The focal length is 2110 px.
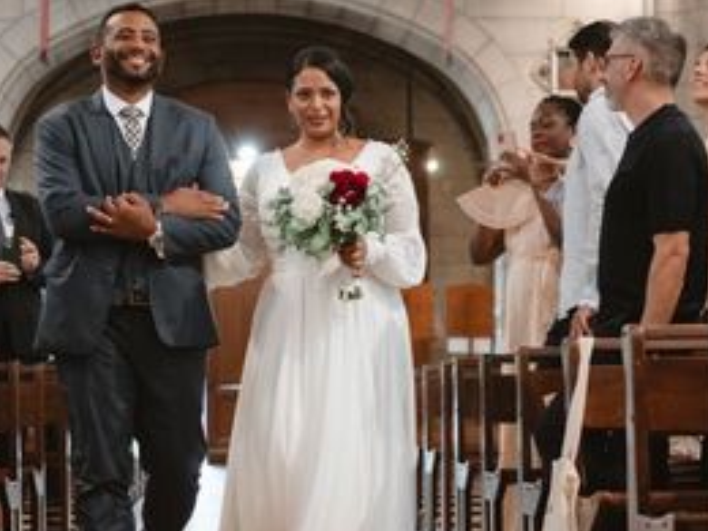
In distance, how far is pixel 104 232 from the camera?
21.6 feet

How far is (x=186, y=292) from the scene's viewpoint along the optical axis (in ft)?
22.0

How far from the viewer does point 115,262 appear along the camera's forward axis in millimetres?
6691

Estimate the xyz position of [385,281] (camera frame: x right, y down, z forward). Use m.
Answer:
(0.11, 0.06, 7.22)

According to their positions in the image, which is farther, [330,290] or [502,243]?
[502,243]

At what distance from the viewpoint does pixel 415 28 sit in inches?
731

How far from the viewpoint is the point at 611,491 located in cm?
602

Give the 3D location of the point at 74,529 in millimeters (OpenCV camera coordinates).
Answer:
(-1545, 1460, 11614)

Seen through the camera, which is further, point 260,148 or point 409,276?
point 260,148

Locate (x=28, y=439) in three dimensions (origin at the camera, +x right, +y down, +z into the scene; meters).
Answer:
(-1.42, 0.76, 9.20)

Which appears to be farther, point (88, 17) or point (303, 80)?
point (88, 17)

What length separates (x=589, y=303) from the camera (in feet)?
22.0

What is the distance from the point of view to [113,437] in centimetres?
658

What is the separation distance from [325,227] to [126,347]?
810 mm

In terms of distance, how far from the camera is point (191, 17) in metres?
20.0

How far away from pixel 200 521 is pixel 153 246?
706 cm

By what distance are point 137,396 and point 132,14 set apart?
4.01 feet

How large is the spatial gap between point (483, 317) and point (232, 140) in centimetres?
667

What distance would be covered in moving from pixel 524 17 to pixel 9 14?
4442mm

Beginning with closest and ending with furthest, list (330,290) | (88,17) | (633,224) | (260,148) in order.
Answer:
(633,224) → (330,290) → (88,17) → (260,148)

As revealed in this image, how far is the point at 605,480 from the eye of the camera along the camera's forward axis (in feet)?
20.5

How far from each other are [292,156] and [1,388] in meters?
1.49

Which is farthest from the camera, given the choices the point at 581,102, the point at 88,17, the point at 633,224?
the point at 88,17
